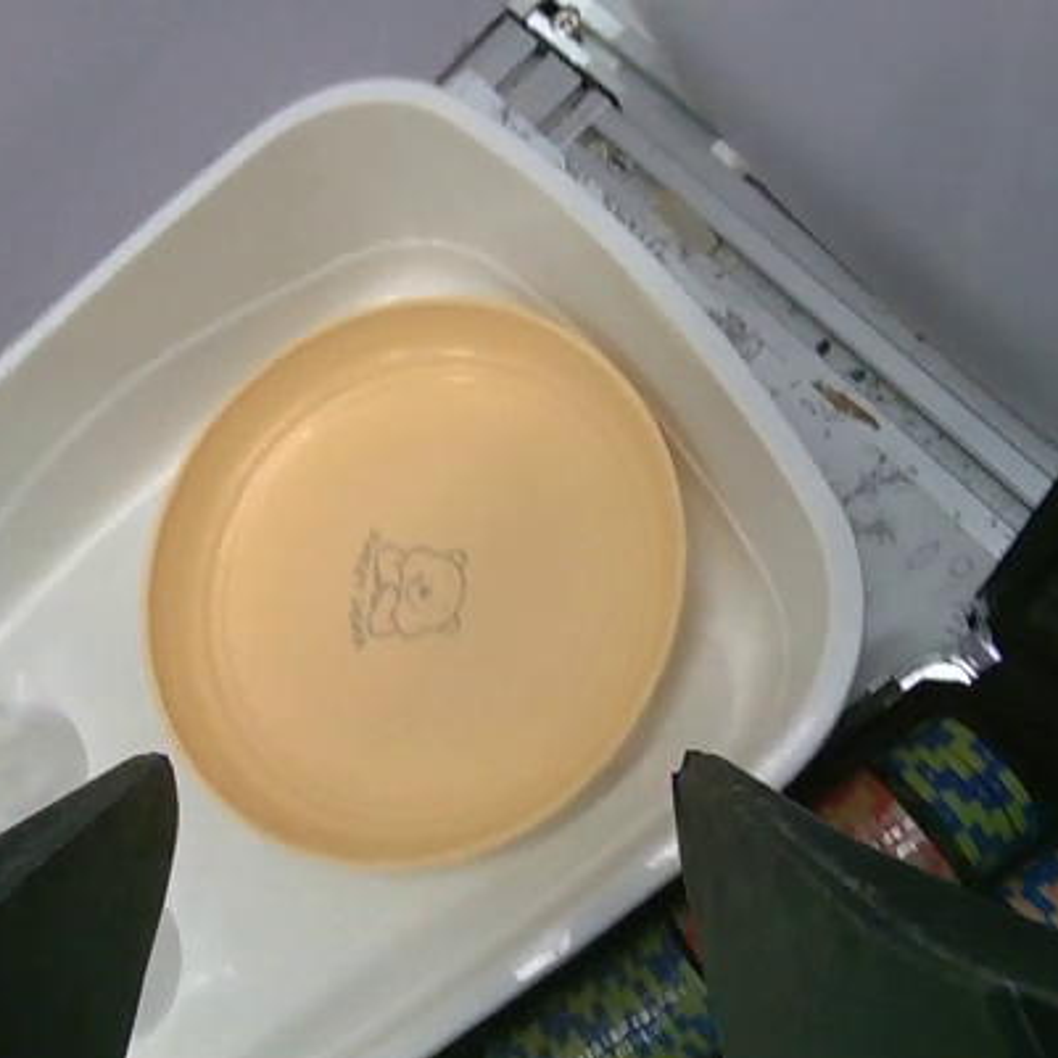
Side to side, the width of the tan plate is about 19.7 centimeters.
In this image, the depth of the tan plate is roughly 37.4 centimeters.
